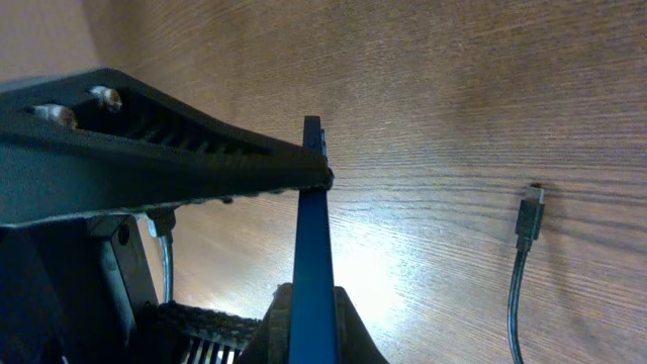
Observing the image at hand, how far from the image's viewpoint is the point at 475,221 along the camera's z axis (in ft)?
0.616

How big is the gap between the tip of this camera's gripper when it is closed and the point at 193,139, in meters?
0.061

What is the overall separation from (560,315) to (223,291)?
1.481 feet

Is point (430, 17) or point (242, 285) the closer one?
point (430, 17)

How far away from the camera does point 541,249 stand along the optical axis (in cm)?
16.7

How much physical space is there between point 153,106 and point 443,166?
0.155 metres

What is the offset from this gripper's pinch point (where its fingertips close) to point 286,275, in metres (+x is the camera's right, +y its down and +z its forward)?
(-0.037, 0.068, 0.262)

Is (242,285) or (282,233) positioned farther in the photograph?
(242,285)

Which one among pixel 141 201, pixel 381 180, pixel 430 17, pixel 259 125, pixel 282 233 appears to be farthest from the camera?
pixel 282 233

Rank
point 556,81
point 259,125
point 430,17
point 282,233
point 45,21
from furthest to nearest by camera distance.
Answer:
point 45,21 → point 282,233 → point 259,125 → point 430,17 → point 556,81

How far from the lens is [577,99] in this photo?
0.140m

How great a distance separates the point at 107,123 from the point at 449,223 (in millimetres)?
181

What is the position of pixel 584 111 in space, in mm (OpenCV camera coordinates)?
(113, -30, 139)

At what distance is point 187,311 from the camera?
14.7 centimetres

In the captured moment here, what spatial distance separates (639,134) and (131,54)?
1.964ft

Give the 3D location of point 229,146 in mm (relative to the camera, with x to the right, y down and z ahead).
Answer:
(-26, -10, 95)

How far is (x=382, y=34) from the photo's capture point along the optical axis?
0.196 m

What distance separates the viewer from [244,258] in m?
0.423

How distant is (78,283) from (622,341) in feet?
0.756

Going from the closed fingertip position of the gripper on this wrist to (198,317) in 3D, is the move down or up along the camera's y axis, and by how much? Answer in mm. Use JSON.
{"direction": "down", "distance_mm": 25}

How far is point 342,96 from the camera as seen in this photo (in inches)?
9.15

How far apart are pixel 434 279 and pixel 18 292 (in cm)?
20.9

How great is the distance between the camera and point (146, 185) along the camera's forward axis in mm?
71

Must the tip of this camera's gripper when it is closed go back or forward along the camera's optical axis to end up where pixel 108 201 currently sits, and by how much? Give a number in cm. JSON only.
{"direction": "back", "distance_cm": 2.6}

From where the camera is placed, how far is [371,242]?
0.825 ft

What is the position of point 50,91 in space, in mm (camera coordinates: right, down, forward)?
(-68, -23, 82)

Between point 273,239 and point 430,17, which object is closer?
point 430,17
